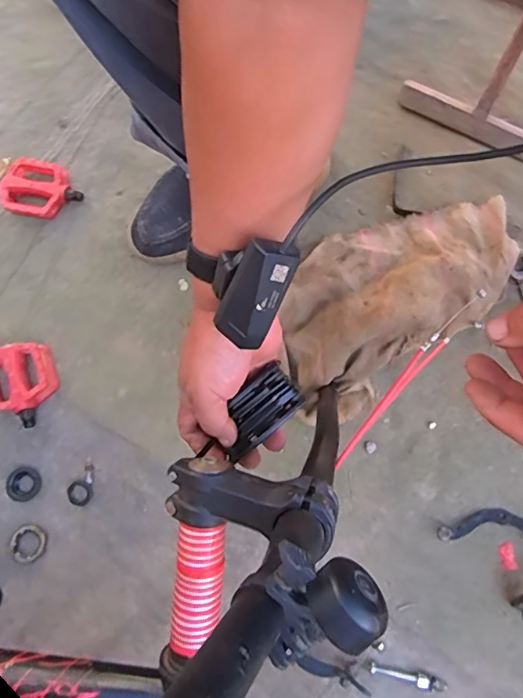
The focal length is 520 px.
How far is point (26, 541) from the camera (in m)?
0.562
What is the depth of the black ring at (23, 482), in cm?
58.1
